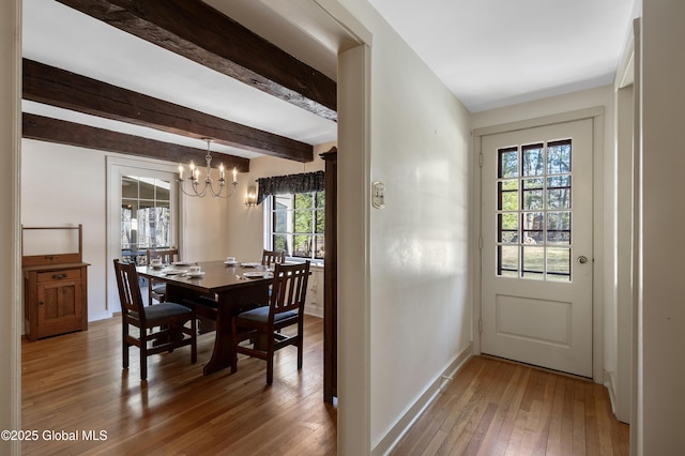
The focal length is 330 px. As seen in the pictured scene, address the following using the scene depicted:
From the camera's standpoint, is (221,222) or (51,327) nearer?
(51,327)

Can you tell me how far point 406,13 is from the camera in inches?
66.7

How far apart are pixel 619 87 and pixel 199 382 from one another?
144 inches

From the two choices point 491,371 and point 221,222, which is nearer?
point 491,371

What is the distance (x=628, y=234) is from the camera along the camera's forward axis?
2.10 m

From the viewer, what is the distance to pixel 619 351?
2125 mm

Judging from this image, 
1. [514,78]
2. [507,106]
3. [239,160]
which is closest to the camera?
[514,78]

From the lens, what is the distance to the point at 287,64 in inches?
86.6

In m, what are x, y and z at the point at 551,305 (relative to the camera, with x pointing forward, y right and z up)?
(2.79, 1.78, -0.66)

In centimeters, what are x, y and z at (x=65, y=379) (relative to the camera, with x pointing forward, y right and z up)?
(260, -219, -120)

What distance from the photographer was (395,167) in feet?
6.18

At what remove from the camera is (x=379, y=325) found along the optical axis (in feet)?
5.77

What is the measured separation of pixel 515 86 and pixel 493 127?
1.64ft

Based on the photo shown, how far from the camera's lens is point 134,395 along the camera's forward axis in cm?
236

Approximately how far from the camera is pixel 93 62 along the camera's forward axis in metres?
2.32

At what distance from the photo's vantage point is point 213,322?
3.73 metres

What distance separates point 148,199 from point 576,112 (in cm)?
534

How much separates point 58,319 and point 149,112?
2.59 metres

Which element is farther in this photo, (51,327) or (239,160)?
(239,160)

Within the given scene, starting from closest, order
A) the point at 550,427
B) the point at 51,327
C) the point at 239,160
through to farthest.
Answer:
the point at 550,427, the point at 51,327, the point at 239,160

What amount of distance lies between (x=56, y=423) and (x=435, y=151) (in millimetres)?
3042

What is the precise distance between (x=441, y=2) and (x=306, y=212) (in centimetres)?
360

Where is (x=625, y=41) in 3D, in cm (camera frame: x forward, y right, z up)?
(186, 160, 106)
